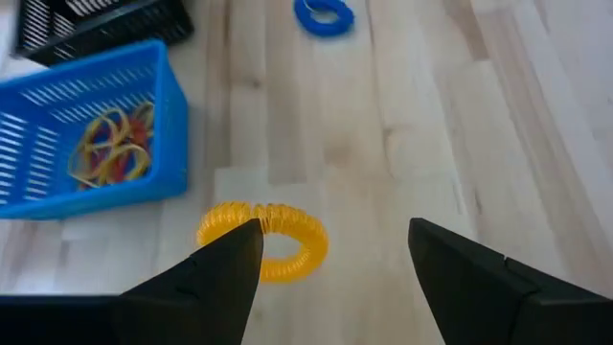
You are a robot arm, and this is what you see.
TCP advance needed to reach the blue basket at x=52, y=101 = 16.5 cm
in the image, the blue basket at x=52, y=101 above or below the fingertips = above
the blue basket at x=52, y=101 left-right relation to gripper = left
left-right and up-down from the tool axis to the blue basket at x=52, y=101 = 22.6 cm to the left / 2.6 cm up
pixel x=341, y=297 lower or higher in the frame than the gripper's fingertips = lower
